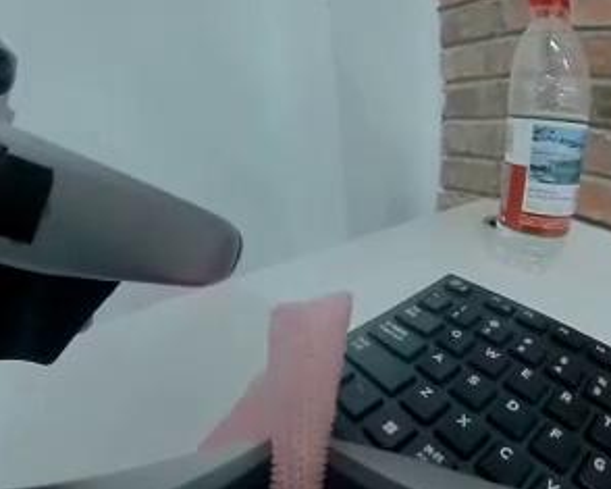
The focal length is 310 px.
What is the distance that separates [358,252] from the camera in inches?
12.20

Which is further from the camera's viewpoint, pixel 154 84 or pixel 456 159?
pixel 456 159

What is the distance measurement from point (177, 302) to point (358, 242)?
193 mm

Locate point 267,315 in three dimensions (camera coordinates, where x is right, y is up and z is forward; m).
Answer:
(-0.029, -0.052, 0.225)

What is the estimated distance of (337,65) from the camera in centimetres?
41.5

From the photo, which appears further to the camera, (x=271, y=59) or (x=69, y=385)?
(x=271, y=59)

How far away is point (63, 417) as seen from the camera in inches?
5.61

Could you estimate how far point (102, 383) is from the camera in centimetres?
16.9

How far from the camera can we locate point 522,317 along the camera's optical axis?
139 mm

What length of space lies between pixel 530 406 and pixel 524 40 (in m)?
0.256

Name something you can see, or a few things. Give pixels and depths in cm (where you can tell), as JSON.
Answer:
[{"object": "bottle", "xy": [541, 142], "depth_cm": 19.7}, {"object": "cloth", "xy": [302, 371]}, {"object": "keyboard", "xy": [609, 450]}]

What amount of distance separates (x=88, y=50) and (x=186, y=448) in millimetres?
487

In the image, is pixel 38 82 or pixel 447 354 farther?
pixel 38 82

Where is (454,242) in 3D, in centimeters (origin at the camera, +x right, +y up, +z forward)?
(15.5, 0.5, 31.0)

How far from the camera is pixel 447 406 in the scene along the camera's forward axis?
10.2cm

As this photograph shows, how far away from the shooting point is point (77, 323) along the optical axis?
92 millimetres

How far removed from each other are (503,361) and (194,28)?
0.508 meters

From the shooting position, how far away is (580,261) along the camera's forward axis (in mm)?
245
